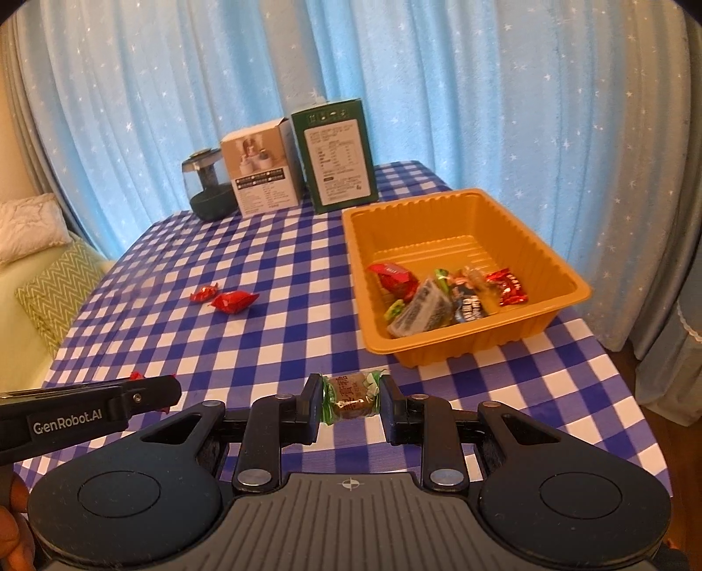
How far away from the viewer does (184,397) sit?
326 mm

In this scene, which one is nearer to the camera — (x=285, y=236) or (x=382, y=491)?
(x=382, y=491)

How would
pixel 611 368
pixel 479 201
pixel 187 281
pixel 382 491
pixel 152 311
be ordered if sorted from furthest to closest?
pixel 187 281 > pixel 152 311 > pixel 479 201 > pixel 611 368 > pixel 382 491

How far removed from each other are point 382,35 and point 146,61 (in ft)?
2.488

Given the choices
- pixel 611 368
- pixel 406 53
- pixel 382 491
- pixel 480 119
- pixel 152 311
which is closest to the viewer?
pixel 382 491

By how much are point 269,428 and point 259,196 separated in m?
0.667

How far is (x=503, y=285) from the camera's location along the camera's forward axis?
34.6 cm

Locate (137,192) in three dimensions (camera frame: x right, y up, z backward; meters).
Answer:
(-0.824, 0.436, -1.036)

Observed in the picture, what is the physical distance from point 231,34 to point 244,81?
0.164 metres

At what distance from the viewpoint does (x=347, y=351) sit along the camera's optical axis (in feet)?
1.118

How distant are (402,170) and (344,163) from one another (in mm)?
246

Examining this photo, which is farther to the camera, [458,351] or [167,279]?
[167,279]

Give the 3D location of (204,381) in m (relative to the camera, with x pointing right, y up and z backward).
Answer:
(-0.164, -0.087, -0.339)

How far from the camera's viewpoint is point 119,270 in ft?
2.066

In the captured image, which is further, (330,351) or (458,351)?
(330,351)

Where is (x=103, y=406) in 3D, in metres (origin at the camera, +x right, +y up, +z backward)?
(-0.087, -0.036, -0.088)

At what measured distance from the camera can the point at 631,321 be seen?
35.96 inches

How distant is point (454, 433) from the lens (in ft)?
0.242

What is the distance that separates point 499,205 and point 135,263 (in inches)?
28.76

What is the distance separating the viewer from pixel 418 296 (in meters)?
0.326

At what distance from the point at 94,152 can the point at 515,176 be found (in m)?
1.559

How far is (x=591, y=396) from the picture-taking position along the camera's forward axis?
0.755 feet

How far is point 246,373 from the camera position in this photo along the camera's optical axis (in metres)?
0.340
